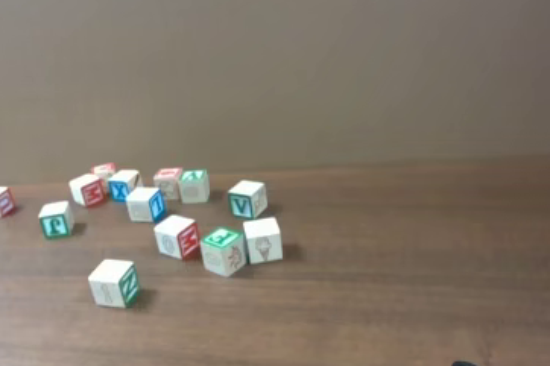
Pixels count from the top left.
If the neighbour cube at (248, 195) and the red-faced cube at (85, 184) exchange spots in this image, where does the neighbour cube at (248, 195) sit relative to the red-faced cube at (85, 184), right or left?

Left.

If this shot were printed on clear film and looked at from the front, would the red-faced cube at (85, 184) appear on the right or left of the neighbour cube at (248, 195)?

Left.

